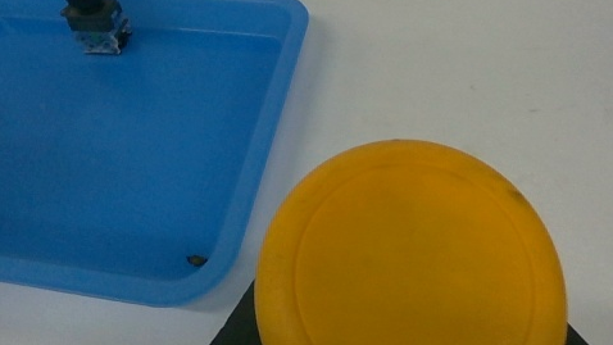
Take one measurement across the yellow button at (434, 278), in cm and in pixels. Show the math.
True size ≈ 3.9 cm
Edges: (255, 278), (563, 278)
Apparent size = 563 - 255 = 308 px
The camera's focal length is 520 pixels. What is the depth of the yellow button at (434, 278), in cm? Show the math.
Distance = focal length * true size / apparent size = 520 * 3.9 / 308 = 6.6 cm
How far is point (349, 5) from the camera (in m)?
0.460
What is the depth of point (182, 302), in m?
0.262
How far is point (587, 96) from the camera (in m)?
0.384
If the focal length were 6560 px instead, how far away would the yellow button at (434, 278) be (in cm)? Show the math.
Distance = focal length * true size / apparent size = 6560 * 3.9 / 308 = 83.1 cm
